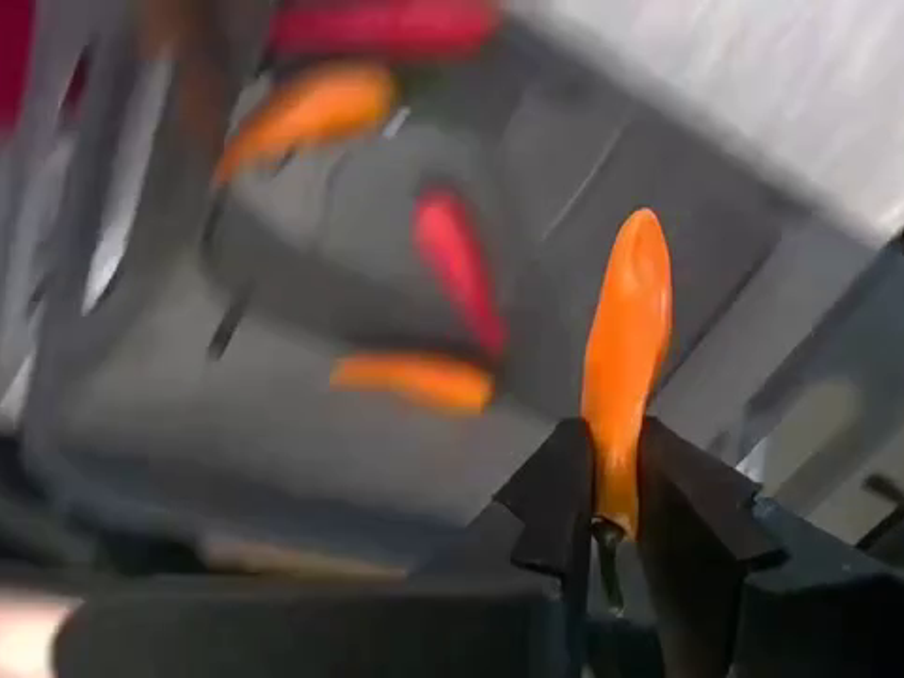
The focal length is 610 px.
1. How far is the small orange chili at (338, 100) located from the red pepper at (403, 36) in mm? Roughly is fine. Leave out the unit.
25
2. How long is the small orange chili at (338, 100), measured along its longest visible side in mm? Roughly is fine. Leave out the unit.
50
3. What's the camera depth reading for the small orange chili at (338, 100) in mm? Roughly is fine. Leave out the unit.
169
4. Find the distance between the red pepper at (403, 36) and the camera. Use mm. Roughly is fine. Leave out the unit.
166
